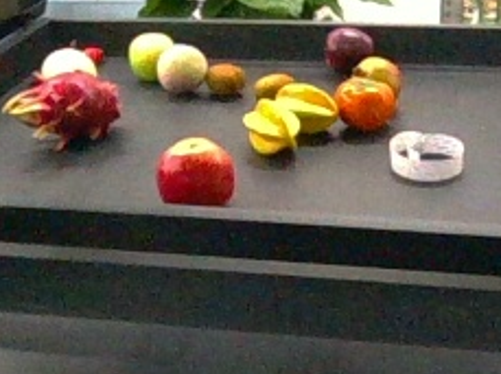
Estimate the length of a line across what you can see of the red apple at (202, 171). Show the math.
Physical span ≈ 9.0 cm
Edge pixels: (158, 171), (232, 171)
Span in the image = 232 - 158 = 74 px
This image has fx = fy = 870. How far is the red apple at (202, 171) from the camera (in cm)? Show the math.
Depth = focal length * physical span / span in the image = 870 * 9.0 / 74 = 105.8 cm
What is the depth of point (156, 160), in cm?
121.2
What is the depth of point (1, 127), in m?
1.320
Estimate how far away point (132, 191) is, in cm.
113.2
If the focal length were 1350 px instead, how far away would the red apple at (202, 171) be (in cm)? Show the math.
Depth = focal length * physical span / span in the image = 1350 * 9.0 / 74 = 164.2 cm
